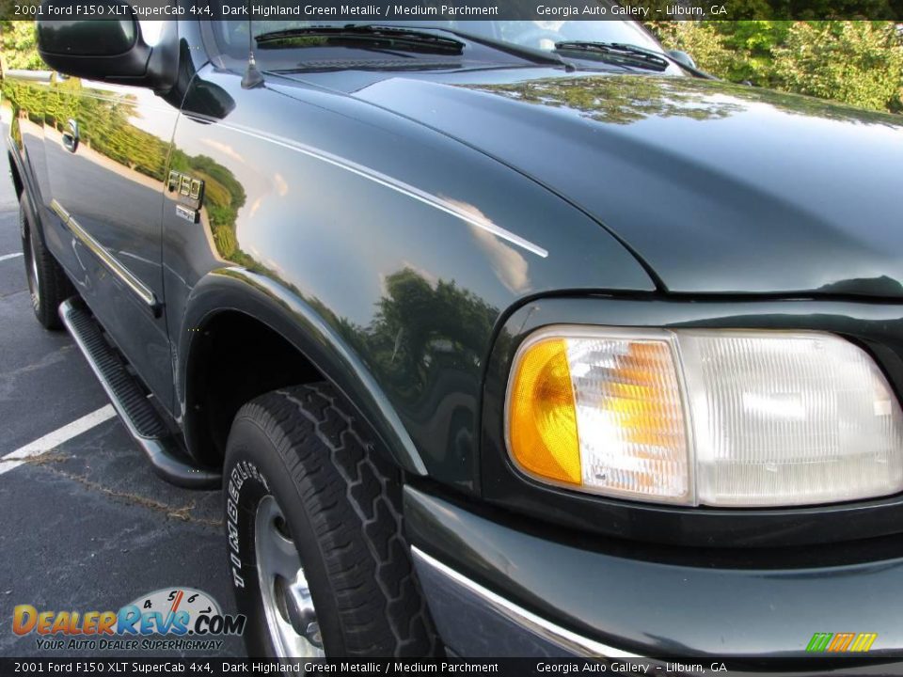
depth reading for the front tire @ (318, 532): 1.90 metres.
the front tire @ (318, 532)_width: 0.29 metres.
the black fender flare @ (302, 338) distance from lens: 1.93 metres.
